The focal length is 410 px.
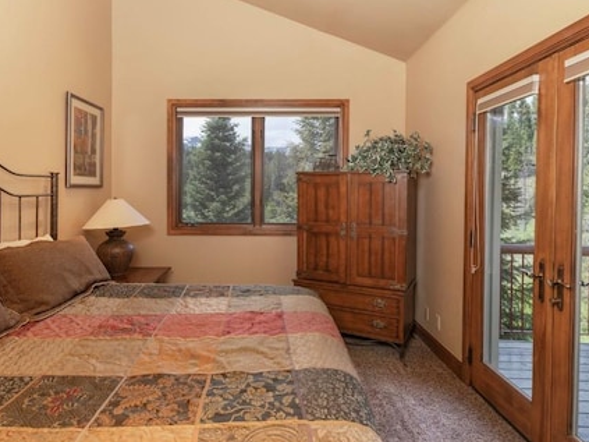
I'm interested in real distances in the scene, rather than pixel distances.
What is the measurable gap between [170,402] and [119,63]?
370cm

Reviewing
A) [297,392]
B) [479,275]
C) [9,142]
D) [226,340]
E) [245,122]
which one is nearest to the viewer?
[297,392]

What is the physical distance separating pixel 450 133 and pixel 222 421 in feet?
9.15

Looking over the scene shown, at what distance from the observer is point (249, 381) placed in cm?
137

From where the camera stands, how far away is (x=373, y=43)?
3920 millimetres

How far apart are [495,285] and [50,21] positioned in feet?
11.5

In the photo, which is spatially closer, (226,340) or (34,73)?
(226,340)

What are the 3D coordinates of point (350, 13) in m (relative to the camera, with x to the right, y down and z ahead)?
(0.46, -1.76, 3.46)

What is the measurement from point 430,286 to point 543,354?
1480mm

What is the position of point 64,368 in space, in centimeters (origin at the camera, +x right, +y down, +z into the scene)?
(-82, 52, 143)

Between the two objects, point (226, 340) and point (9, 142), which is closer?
point (226, 340)

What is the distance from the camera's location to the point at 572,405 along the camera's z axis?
205 centimetres

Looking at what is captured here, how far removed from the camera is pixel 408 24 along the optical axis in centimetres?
335

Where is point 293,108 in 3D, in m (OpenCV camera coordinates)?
(-0.03, -1.13, 4.08)

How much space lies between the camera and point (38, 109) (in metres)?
2.66

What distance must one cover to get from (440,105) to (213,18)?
234 centimetres

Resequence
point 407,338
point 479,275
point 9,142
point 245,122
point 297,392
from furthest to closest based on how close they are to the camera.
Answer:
point 245,122 → point 407,338 → point 479,275 → point 9,142 → point 297,392

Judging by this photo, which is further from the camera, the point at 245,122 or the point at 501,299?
the point at 245,122

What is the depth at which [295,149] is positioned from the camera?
4208mm

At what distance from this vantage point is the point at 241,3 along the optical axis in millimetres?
4000

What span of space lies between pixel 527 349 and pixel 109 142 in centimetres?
376

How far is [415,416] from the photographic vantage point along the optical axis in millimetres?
2561

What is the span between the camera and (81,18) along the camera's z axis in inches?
127
